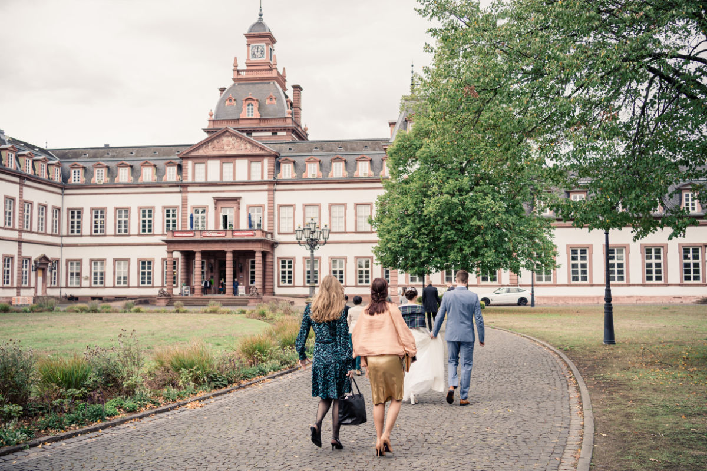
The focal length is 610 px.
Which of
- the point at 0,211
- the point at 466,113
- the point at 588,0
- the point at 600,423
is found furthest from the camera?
the point at 0,211

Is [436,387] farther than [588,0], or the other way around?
[588,0]

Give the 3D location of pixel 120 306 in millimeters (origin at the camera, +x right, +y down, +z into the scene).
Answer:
(-14958, 4557, 39031)

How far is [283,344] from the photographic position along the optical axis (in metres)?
15.5

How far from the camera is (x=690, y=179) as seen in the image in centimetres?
1239

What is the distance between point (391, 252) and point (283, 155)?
62.3 feet

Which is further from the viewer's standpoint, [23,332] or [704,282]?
[704,282]

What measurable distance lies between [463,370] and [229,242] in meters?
36.9

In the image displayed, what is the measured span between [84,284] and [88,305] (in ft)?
52.4

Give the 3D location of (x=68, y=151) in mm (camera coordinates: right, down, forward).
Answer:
(-24948, -7404, 53250)

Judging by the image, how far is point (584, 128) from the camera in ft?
42.9

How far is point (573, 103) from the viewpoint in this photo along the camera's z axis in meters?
12.6

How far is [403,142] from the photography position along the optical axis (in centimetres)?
3403

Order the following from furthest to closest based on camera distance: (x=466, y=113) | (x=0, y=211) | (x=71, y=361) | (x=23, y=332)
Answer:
(x=0, y=211) > (x=23, y=332) > (x=466, y=113) > (x=71, y=361)

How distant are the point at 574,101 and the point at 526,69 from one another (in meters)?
1.63

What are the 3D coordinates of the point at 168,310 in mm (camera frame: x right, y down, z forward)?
(-10809, 4382, 35469)

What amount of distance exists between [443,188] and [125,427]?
24.2 m

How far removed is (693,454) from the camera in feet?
21.0

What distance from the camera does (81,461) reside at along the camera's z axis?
21.4 feet

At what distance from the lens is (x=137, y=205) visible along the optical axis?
4966 centimetres

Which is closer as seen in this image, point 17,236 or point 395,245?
point 395,245

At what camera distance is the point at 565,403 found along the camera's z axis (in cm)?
929

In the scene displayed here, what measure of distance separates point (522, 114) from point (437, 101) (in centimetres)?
293
